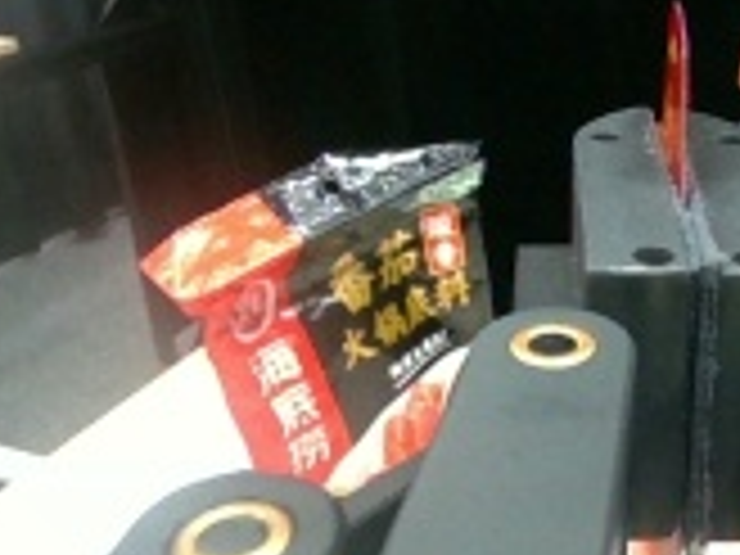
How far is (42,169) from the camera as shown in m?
2.697

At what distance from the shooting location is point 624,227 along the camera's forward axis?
93mm

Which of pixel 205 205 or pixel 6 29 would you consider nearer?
pixel 205 205

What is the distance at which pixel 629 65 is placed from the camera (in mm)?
1283

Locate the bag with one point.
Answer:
(679, 83)

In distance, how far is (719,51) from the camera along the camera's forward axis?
1.198 meters

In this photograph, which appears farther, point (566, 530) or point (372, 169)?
point (372, 169)

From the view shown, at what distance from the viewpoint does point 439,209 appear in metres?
0.445

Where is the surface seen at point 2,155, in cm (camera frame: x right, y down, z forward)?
(-85.9, -29.9, 260.7)

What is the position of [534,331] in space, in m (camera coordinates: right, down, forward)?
(0.014, 0.004, 0.080)

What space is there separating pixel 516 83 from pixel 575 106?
0.098 metres

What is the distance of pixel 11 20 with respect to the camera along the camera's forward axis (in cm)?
254.4

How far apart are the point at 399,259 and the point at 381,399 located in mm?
62

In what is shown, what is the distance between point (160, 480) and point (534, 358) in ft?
1.830

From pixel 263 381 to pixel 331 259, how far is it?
0.056m

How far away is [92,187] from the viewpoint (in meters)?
2.812

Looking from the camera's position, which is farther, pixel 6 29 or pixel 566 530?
pixel 6 29

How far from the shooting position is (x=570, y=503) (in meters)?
0.060
